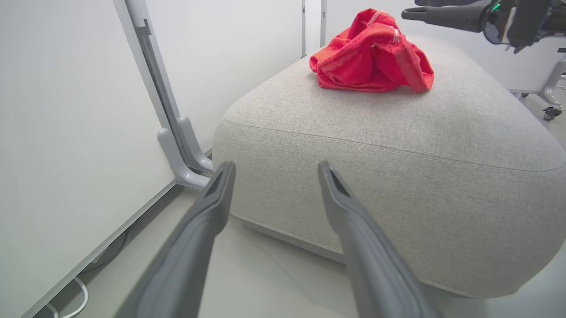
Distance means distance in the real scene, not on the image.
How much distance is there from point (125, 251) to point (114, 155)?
266mm

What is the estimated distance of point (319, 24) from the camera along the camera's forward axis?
1402 millimetres

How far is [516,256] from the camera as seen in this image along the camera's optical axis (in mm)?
246

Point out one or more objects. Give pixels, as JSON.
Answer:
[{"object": "caster leg", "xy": [550, 110]}]

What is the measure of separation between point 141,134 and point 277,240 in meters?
0.441

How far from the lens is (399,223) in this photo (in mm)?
296

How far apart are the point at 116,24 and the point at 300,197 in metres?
0.526

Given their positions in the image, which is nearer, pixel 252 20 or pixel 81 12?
pixel 81 12

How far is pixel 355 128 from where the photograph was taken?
308 millimetres

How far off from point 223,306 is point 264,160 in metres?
0.330

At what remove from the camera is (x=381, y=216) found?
30.4 centimetres

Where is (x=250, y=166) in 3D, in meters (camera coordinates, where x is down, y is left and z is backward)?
(0.026, 0.056, -0.376)

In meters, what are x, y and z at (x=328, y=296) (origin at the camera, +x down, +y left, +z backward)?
(0.302, -0.095, -0.443)

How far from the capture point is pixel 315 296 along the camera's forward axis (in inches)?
17.48

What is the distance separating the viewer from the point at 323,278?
472 mm

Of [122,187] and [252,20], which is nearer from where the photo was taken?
[122,187]

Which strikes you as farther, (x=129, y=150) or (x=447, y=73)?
(x=129, y=150)

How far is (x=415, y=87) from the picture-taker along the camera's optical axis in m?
0.334
